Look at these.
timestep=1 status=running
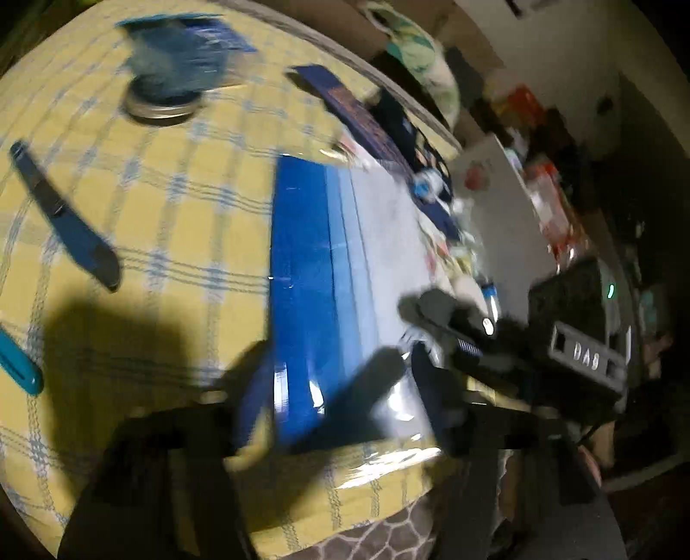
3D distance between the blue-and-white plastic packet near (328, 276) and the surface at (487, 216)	29 cm
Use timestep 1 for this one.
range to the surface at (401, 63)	71 cm
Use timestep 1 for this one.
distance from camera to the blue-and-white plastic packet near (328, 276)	15 cm
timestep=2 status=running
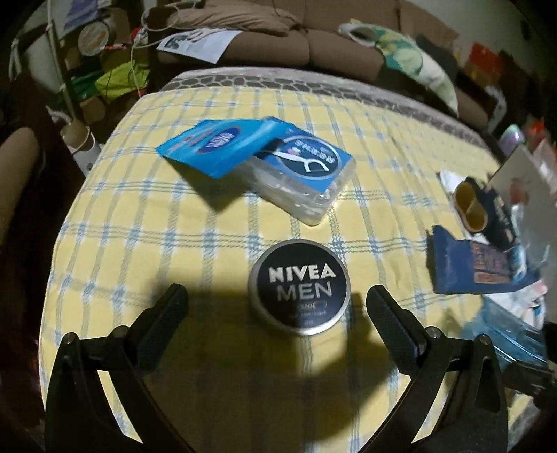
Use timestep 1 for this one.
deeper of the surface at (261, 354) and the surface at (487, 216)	the surface at (487, 216)
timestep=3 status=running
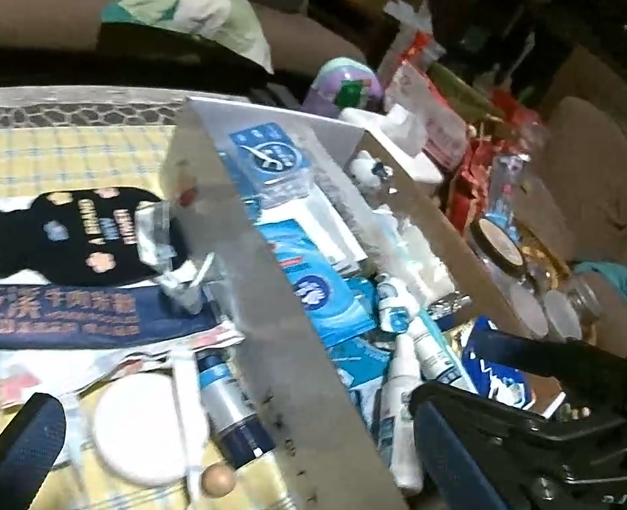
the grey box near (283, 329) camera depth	27 cm
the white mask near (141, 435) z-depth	23 cm
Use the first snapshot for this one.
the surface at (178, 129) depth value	12 cm
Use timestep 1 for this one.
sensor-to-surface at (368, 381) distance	14 cm
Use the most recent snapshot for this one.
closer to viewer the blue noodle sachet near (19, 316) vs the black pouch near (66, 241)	the blue noodle sachet
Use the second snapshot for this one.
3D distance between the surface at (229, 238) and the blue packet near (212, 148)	6 cm
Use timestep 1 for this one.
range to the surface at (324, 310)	14 cm
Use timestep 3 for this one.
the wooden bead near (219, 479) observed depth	24 cm
